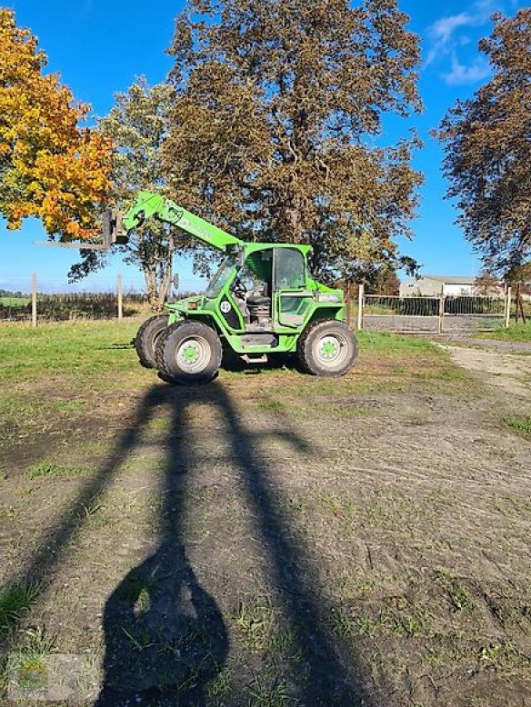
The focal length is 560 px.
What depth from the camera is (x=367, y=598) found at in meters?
2.70

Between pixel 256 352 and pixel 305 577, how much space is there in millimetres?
6482

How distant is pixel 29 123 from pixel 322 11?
10.7 metres

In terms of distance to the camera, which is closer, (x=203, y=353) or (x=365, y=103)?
(x=203, y=353)

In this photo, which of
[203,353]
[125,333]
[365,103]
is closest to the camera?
[203,353]

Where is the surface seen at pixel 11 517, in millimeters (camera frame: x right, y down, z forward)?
(-1599, 1032, 3499)

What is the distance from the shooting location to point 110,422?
6053 mm

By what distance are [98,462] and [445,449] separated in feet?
10.3

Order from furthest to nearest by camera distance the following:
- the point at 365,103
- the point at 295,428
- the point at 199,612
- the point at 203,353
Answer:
the point at 365,103 → the point at 203,353 → the point at 295,428 → the point at 199,612

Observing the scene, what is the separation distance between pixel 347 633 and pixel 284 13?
21564mm

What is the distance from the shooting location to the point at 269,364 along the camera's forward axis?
10672mm

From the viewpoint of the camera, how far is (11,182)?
18961 millimetres

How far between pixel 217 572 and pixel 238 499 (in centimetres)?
98

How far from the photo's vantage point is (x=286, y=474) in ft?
14.5

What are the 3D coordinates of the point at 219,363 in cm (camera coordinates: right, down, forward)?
(-70, 15, 845)

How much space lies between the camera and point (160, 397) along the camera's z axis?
24.5 feet

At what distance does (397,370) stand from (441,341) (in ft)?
25.8

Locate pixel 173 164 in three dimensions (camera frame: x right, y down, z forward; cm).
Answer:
(-340, -695, 2047)

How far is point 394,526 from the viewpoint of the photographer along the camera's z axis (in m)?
3.48

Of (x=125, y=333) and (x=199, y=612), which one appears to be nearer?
(x=199, y=612)

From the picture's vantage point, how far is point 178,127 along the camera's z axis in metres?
19.8

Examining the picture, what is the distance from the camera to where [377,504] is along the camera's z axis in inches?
150

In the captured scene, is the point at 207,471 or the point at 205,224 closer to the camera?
the point at 207,471
